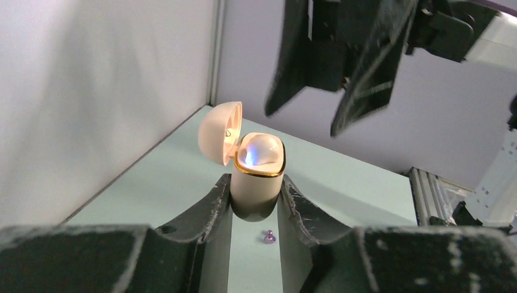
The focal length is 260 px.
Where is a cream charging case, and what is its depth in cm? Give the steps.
Position in the image: (255, 183)
Endpoints: (219, 105), (274, 207)
Span in pixels = √((274 - 219)² + (207 - 105)²) = 116 px
True span ≈ 5.2 cm
Distance from the camera = focal length × true span / span in pixels = 260 × 5.2 / 116 = 11.7 cm
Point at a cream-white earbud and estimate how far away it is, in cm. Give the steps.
Position in the image: (263, 146)
Endpoints: (246, 149), (278, 149)
Span in pixels = 278 - 246 = 32 px
True span ≈ 1.4 cm
Distance from the camera = focal length × true span / span in pixels = 260 × 1.4 / 32 = 11.4 cm
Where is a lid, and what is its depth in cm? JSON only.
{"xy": [219, 126], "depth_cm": 10.9}
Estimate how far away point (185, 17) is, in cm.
64.5
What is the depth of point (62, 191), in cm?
47.0
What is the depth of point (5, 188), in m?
0.375
